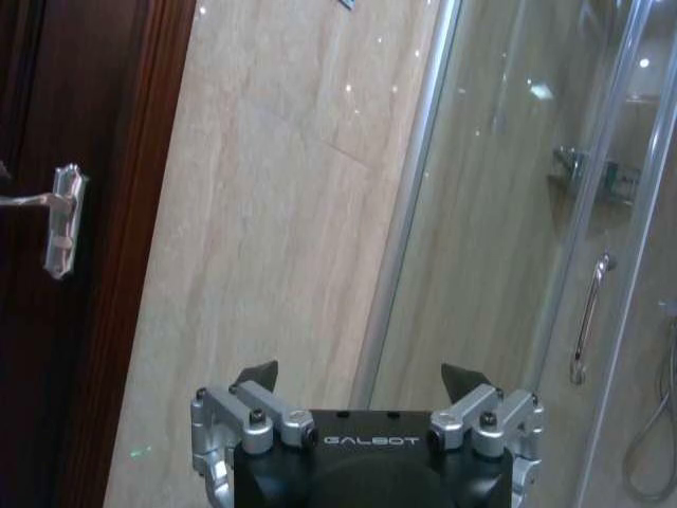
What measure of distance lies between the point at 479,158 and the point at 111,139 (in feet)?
2.118

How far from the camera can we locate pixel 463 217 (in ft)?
2.234

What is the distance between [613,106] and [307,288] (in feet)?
1.815

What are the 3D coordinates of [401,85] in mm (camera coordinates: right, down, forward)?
(125, -282, 759)

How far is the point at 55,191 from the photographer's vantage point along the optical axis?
52.4 cm

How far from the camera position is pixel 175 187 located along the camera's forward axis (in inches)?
21.36

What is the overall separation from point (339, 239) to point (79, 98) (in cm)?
46.6

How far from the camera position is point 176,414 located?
1.956 ft

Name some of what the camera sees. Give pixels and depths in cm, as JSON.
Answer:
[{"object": "shower door handle", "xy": [588, 319], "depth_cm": 48.7}]

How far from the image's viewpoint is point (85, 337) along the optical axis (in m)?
0.516

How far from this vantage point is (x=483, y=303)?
2.026 feet

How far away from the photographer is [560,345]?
51.4 cm

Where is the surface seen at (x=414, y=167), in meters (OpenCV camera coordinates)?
(0.157, -0.150, 0.781)

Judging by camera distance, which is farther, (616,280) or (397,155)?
(397,155)

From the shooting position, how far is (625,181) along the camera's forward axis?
0.491m

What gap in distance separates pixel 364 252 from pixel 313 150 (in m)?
0.207

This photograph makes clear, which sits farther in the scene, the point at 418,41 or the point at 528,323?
the point at 418,41

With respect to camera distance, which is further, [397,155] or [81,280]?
[397,155]
